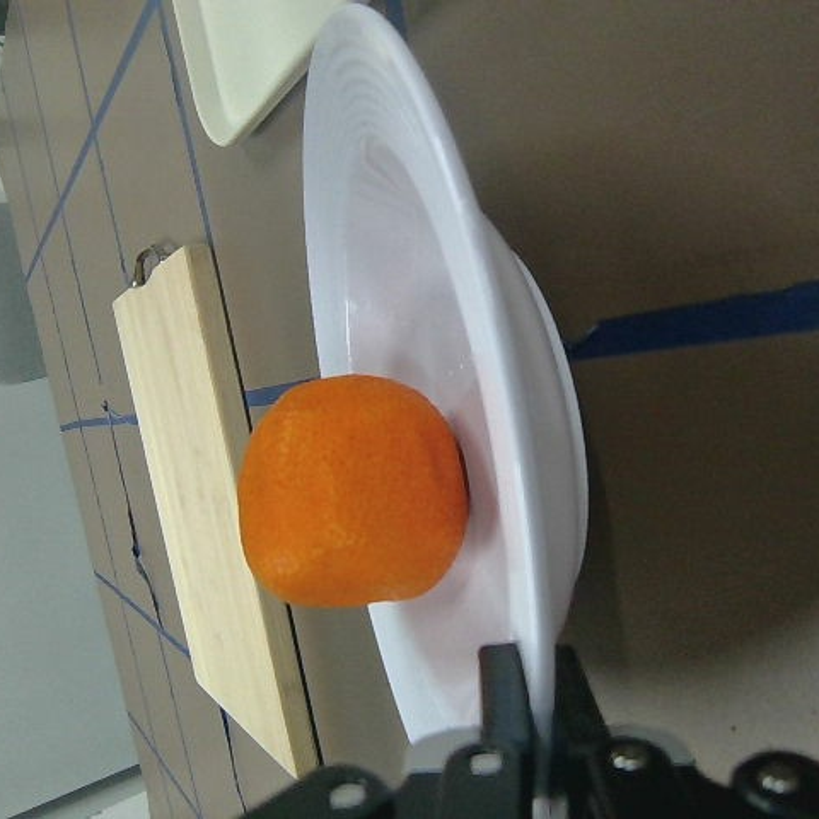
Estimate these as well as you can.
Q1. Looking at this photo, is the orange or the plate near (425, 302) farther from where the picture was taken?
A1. plate

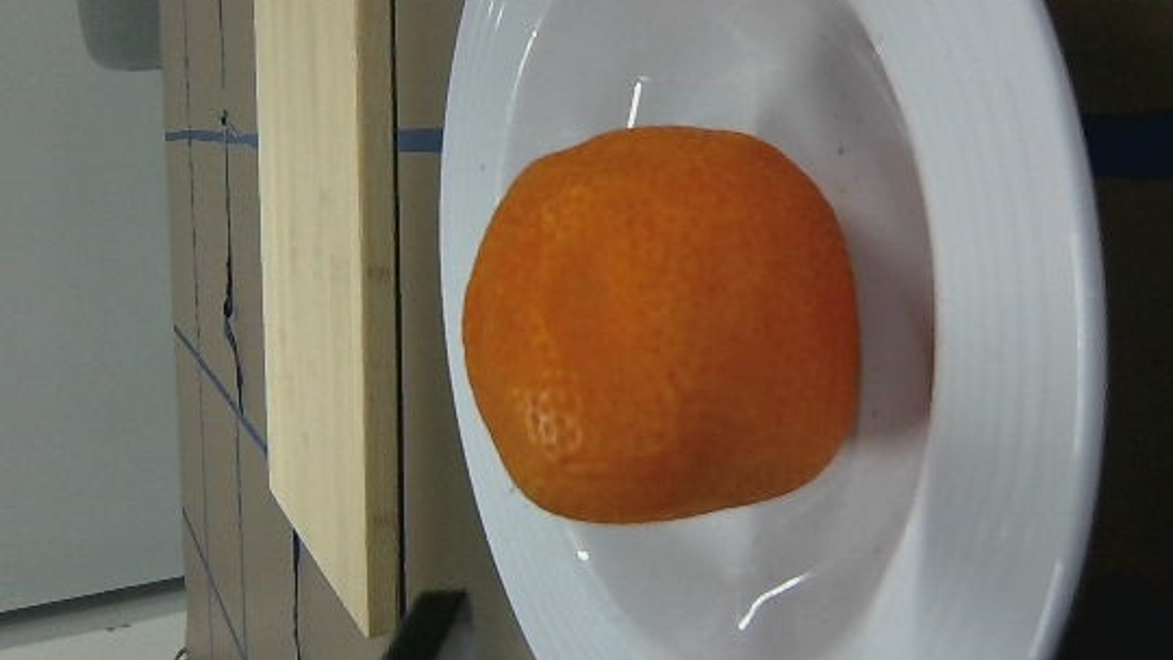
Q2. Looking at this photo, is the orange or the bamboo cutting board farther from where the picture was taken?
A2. bamboo cutting board

